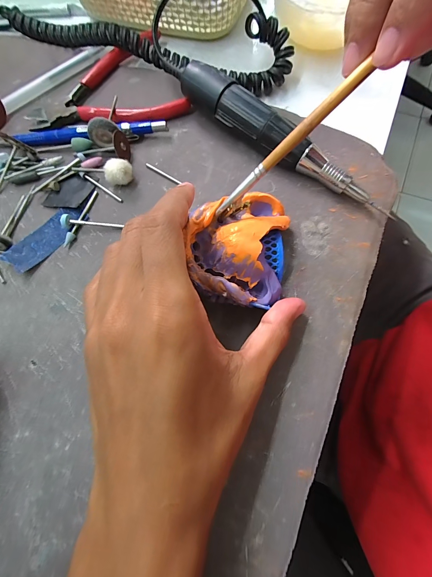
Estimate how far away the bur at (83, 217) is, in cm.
19.3
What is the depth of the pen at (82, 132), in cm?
20.9
